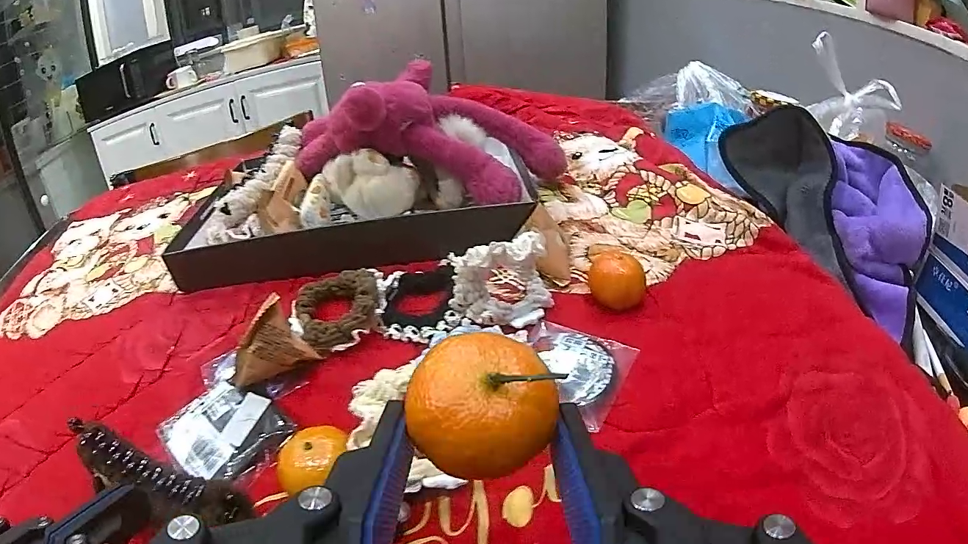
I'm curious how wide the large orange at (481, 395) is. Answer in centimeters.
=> 3.7
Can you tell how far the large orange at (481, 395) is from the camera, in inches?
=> 4.0
